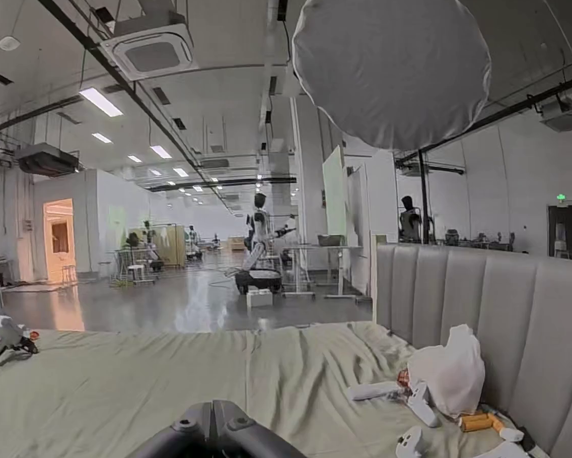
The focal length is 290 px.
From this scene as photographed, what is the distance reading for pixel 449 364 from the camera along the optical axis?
1.754 ft

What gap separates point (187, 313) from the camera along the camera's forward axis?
3.299m

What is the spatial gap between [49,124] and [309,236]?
279.26 inches

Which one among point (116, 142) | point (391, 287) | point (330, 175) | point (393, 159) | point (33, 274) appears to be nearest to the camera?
point (391, 287)

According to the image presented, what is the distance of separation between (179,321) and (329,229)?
2.725 meters

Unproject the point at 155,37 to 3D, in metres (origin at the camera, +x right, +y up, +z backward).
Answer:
(-1.316, 2.291, -2.680)

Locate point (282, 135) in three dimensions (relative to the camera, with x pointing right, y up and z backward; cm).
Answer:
(-2.6, 253.3, -767.1)

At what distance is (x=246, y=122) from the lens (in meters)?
8.355

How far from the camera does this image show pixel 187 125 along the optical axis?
805.7 cm

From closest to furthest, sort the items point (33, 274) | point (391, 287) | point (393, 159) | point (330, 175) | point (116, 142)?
point (391, 287), point (393, 159), point (330, 175), point (33, 274), point (116, 142)

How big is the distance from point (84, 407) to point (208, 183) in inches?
290.24

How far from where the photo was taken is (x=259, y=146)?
8103 millimetres

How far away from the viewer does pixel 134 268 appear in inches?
204.14

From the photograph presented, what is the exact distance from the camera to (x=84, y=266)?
232.36 inches

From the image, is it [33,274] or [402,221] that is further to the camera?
[33,274]

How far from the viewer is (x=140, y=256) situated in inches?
242.19

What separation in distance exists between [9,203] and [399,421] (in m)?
8.607

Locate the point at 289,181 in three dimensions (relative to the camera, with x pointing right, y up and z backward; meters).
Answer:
(0.111, 1.256, -7.590)

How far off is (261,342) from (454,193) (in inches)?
374.13

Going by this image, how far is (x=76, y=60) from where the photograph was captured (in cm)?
431.2

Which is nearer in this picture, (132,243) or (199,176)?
(132,243)

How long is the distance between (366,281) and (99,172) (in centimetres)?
666.6

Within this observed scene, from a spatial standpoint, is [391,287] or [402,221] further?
[402,221]
